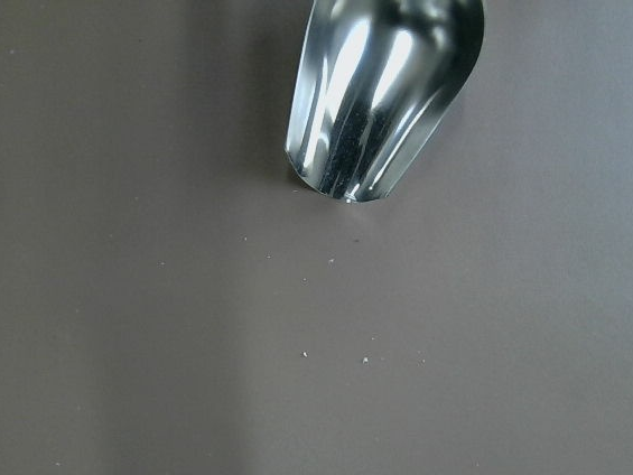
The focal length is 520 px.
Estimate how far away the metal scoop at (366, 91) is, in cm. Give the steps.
Real size ~ 9.0 cm
Endpoints: (296, 78), (447, 107)
Size in the image = sqrt((447 - 296)**2 + (107 - 78)**2) = 154 px
Distance = focal length * real size / size in the image = 520 * 9.0 / 154 = 30.4 cm
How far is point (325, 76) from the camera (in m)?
0.302
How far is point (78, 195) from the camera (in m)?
0.323
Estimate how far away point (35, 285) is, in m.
0.324
